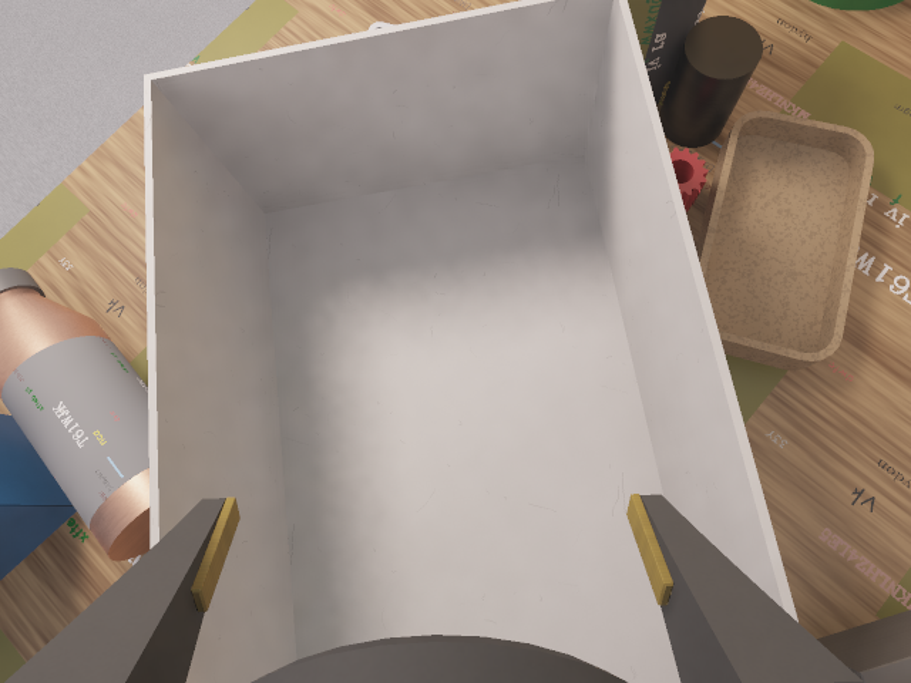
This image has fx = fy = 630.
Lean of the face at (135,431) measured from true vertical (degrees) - 45°
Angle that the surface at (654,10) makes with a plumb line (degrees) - 0°
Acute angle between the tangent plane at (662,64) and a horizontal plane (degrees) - 90°
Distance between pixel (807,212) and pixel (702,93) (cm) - 8.3 cm
